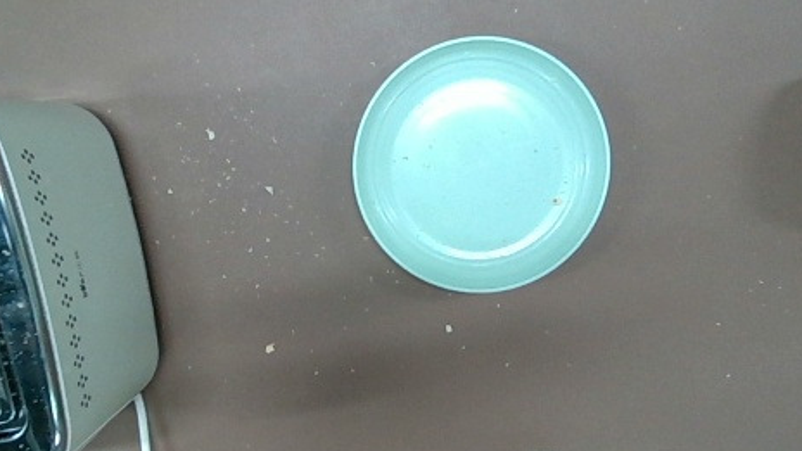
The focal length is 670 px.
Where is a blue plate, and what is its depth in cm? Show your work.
Pixel: (481, 154)
Endpoints: (353, 164), (609, 164)
Apparent size = 609 - 353 = 256 px
Physical size: about 20.0 cm
Distance from the camera = focal length * physical size / apparent size = 670 * 20.0 / 256 = 52.3 cm
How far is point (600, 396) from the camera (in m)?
0.566
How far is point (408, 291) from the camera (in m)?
0.561
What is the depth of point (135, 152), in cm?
55.5
